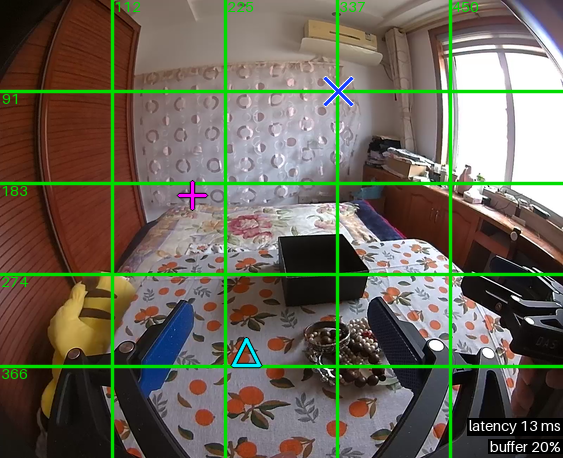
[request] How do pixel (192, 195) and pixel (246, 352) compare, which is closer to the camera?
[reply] pixel (246, 352)
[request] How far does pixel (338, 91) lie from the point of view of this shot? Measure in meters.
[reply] 1.798
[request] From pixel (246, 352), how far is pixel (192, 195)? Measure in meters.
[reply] 2.121
